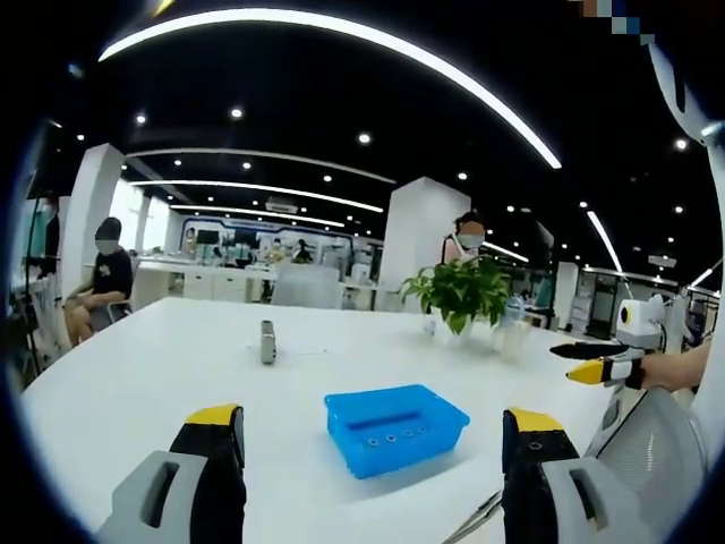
farther of the spot at pixel column 564, row 321 and the spot at pixel column 453, row 108: The spot at pixel column 564, row 321
farther of the spot at pixel column 363, row 304 and the spot at pixel column 455, row 443: The spot at pixel column 363, row 304
farther of the spot at pixel column 433, row 476 and the spot at pixel column 258, row 113: The spot at pixel column 258, row 113
the spot at pixel column 267, row 468 z distance from camera: 0.20 m
straight-line distance the spot at pixel column 455, row 443 to the spot at pixel column 564, row 321: 5.61 m
